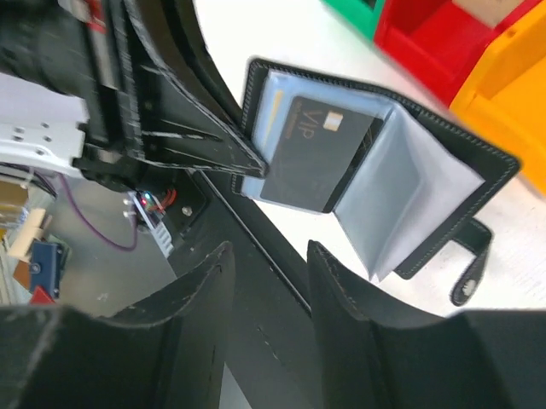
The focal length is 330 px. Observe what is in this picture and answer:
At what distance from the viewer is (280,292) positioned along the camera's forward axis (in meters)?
0.402

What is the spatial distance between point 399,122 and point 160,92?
0.451 ft

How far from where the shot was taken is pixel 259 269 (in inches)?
16.60

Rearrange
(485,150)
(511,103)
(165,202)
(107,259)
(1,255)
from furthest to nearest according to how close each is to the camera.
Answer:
(1,255) > (107,259) > (165,202) > (511,103) > (485,150)

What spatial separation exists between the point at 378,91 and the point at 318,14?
33.8 cm

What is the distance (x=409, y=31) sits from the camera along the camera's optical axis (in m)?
0.373

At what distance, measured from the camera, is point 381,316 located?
0.069m

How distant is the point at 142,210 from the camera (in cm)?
55.4

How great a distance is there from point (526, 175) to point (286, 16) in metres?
0.379

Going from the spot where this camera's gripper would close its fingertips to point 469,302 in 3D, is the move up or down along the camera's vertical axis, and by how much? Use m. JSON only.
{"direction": "down", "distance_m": 0.069}

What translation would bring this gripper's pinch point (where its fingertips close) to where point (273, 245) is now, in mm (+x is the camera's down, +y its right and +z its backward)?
(29, 1, -273)

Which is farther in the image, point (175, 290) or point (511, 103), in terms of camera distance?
point (511, 103)

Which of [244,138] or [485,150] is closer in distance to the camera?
[485,150]

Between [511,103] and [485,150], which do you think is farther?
[511,103]

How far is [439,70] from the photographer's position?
31.2 centimetres

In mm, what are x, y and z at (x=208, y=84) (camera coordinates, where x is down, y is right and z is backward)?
(-74, -39, -197)

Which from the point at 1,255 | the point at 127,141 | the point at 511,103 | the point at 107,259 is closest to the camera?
the point at 127,141

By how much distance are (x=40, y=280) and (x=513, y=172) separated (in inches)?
29.05

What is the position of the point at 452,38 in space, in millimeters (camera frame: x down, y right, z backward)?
(-184, 193, -355)

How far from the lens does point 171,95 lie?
0.195 metres

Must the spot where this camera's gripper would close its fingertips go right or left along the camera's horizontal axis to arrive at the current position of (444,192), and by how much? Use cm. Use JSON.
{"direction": "right", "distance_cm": 8.8}

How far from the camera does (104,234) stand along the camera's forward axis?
1.964 feet

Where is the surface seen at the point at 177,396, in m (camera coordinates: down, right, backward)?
(0.039, -0.020, -0.068)

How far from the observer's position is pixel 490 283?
11.89 inches

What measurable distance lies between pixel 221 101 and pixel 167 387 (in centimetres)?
17.3

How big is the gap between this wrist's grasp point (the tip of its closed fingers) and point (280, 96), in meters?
0.087

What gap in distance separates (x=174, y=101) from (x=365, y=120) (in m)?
0.112
